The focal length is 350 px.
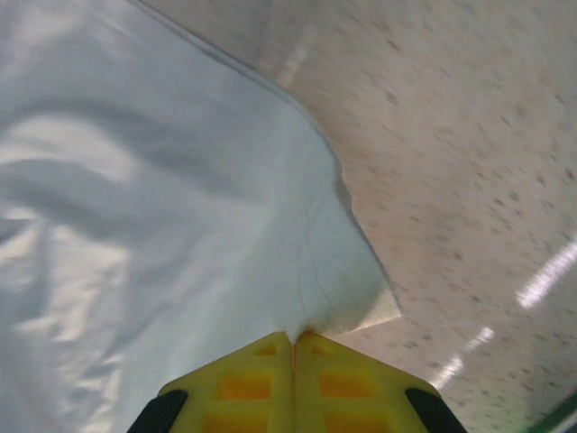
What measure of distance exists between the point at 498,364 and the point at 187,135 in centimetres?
22.1

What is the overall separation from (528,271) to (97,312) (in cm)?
29.0

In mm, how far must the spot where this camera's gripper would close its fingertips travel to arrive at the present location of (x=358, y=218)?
114

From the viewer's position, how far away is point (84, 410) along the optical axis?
28.8cm

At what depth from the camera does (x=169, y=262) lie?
0.249 metres

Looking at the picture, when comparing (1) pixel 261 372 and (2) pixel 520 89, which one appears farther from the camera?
(2) pixel 520 89

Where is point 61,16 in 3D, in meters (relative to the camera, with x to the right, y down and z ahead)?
(-0.167, -0.149, 0.256)

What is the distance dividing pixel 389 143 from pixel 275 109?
0.069m

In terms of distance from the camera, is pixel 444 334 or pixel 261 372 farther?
pixel 444 334

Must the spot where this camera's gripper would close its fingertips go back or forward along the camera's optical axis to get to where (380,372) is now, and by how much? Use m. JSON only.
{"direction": "back", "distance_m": 0.024}

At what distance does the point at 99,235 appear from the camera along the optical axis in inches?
10.50

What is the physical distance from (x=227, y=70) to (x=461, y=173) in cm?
14.5

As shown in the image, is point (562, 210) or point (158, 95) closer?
point (562, 210)

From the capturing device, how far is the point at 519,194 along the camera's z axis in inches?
6.48

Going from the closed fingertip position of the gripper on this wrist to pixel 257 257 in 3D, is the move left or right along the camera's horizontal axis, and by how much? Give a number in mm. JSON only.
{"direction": "left", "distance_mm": 21}

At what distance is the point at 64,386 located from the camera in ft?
0.953

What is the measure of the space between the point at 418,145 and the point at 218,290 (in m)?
0.152

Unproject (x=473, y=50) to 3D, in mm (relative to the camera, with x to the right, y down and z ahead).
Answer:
(86, -80, 164)

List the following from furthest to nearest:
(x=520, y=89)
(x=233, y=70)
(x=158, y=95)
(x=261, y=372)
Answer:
(x=158, y=95) → (x=233, y=70) → (x=520, y=89) → (x=261, y=372)

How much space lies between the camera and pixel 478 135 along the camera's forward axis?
0.551ft

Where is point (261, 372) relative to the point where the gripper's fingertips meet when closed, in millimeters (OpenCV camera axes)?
(-7, -4, -22)

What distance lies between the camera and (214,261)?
236 mm

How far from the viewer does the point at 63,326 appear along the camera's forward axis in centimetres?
28.5

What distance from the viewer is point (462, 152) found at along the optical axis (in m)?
0.171

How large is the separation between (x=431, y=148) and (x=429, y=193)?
0.074ft

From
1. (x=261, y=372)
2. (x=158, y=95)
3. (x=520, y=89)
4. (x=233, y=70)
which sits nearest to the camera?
(x=261, y=372)

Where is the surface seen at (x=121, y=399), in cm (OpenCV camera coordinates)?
(-13.5, 14.3, 27.9)
